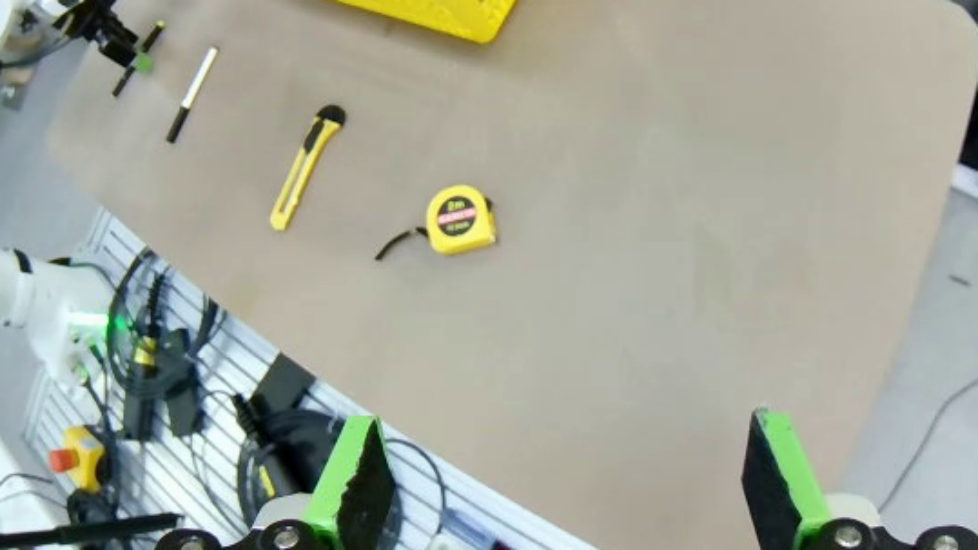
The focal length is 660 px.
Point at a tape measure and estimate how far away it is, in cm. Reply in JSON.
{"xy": [458, 222], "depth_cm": 58.8}
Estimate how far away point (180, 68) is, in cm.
77.8
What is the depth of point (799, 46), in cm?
57.4
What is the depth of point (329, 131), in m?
0.668
